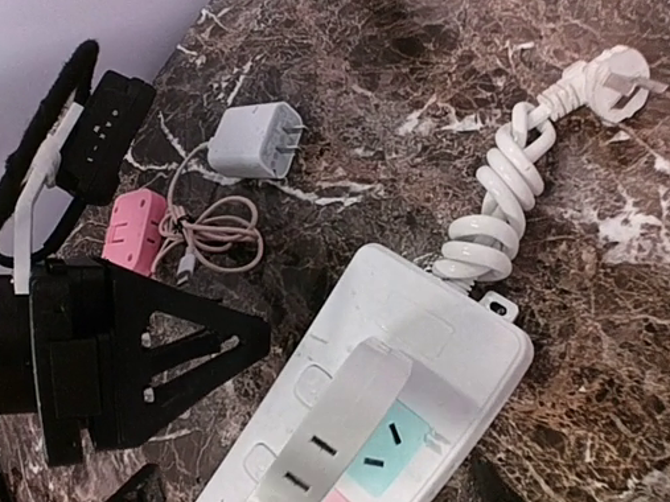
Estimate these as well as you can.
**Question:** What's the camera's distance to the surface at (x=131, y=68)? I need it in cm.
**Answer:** 40.3 centimetres

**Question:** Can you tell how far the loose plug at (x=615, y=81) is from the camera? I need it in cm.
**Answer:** 15.1 centimetres

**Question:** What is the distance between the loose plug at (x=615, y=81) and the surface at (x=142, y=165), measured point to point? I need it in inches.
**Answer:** 13.1 inches

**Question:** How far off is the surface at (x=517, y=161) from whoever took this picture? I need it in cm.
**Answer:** 15.8 centimetres

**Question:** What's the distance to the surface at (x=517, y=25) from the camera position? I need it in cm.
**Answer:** 20.7 centimetres

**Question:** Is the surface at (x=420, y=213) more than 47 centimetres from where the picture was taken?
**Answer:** no

